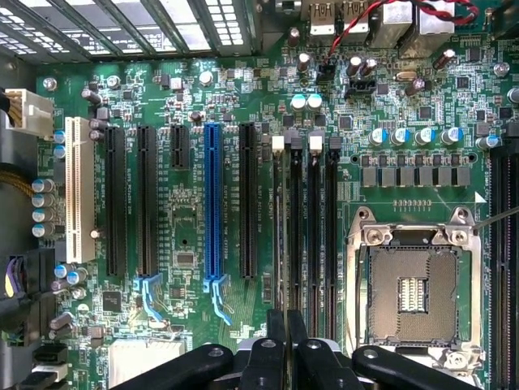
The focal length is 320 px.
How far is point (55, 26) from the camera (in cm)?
16.0
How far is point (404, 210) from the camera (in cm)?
18.6
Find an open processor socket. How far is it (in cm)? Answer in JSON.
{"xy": [410, 292], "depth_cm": 18.5}
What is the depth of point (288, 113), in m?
0.191
